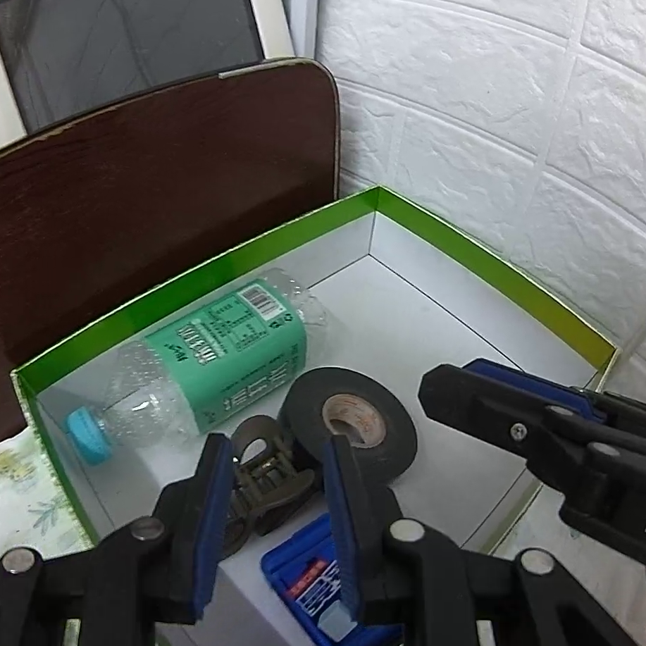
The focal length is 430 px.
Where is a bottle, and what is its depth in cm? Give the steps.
Location: (213, 363)
Endpoints: (171, 323), (221, 420)
Size in the image = sqrt((221 - 171)^2 + (420 - 323)^2) = 109 px
Real size ≈ 5.8 cm
Depth = focal length * real size / size in the image = 430 * 5.8 / 109 = 22.9 cm
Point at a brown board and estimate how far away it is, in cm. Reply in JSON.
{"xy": [1, 272], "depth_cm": 16.8}
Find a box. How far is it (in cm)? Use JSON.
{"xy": [487, 270], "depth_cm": 25.9}
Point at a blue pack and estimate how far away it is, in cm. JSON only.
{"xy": [325, 596], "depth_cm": 14.0}
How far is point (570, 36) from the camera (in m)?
0.139
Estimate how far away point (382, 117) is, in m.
0.263
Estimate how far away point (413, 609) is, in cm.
6.0
